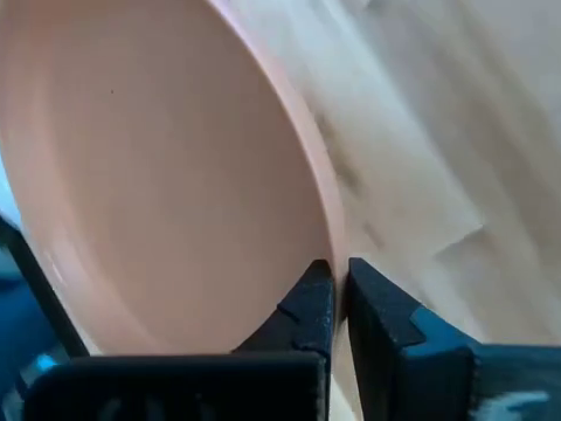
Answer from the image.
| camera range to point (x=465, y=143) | 0.208 m |
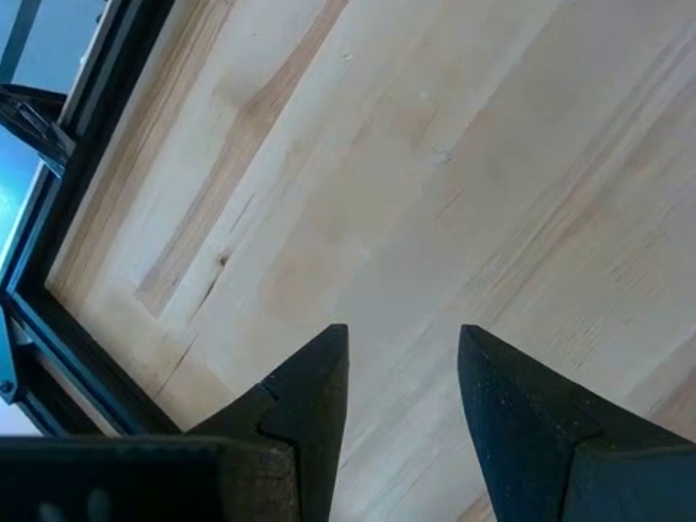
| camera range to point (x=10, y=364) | 0.335 m |
